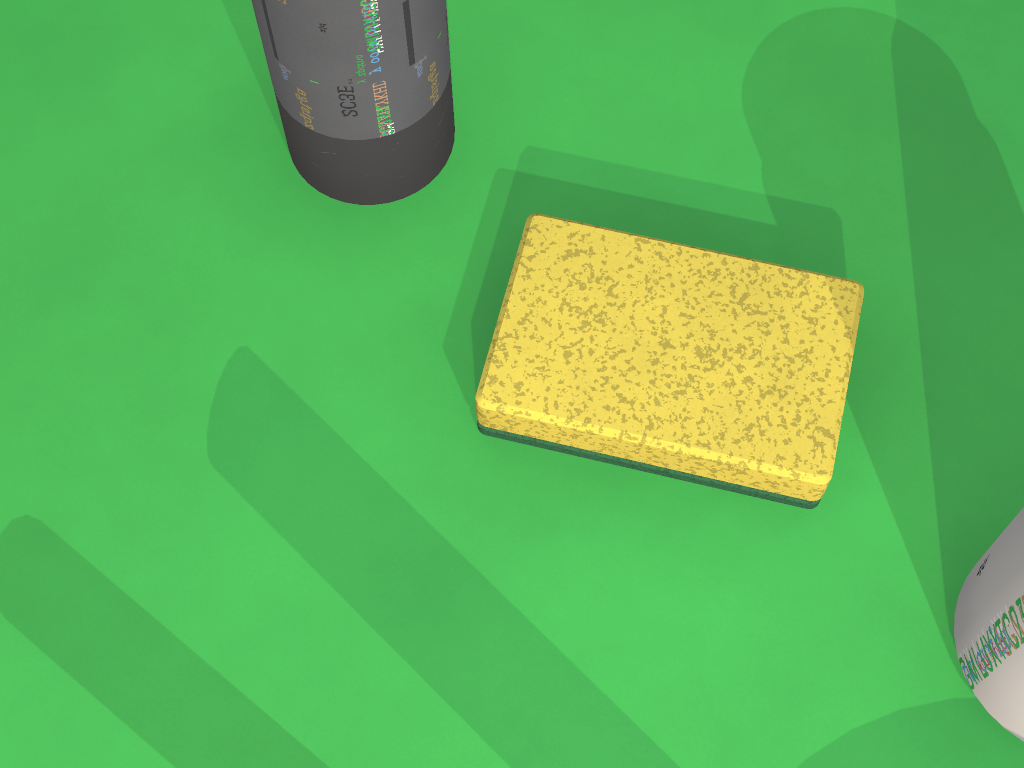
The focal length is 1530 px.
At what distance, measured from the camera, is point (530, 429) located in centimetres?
48.2

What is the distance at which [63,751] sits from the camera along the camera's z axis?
0.454m

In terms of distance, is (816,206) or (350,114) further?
(816,206)

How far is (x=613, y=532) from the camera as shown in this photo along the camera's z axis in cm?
48.2

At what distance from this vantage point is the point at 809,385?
0.477m

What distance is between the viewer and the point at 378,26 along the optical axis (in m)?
0.449

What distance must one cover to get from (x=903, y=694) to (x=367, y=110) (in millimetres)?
245

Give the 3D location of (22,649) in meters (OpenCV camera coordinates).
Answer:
(-0.150, 0.081, 0.467)

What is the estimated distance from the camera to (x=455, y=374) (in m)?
0.506

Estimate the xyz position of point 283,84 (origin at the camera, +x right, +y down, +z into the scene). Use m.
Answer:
(-0.073, -0.096, 0.487)

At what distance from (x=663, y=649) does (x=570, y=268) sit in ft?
0.411

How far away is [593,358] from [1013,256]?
0.514 feet

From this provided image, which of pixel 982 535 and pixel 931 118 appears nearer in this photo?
pixel 982 535

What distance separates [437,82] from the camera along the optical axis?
1.629 feet

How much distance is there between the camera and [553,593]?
47.4 cm

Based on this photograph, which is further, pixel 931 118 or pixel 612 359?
pixel 931 118

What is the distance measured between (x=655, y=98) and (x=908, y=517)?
0.582ft
